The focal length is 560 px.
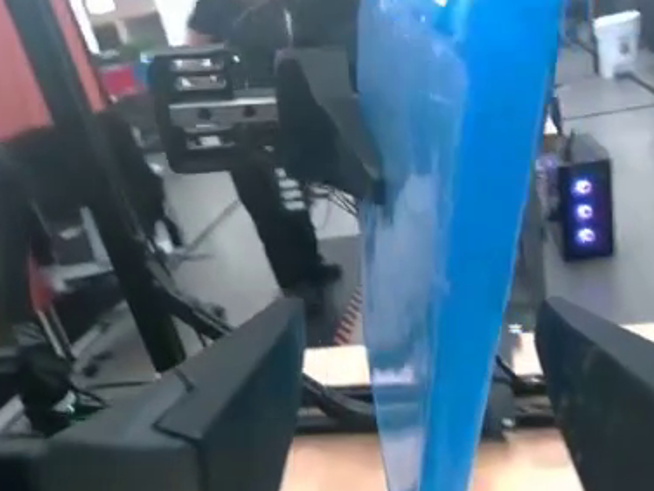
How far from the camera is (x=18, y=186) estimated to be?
853 millimetres

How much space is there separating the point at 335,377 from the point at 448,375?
2.361 ft

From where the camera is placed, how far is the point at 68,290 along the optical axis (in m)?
2.62

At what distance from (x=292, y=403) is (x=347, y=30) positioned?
0.19 metres

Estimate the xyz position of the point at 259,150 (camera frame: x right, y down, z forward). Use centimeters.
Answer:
(-3.1, -4.4, 26.2)

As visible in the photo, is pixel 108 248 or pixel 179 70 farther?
pixel 108 248

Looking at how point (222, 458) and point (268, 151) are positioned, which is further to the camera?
point (268, 151)

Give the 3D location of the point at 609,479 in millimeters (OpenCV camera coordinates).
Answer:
(43, 35, 81)

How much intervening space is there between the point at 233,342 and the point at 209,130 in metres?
0.19

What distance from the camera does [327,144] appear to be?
21.3 cm

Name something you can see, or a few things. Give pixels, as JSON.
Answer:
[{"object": "case", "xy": [450, 219]}]

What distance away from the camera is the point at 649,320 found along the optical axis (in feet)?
6.91

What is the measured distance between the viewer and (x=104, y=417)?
0.06 metres

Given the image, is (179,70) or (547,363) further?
(179,70)

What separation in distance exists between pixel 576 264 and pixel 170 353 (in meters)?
2.34

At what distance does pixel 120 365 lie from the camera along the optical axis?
268.4cm

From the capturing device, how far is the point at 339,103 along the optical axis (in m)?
0.21

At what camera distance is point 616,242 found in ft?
8.83
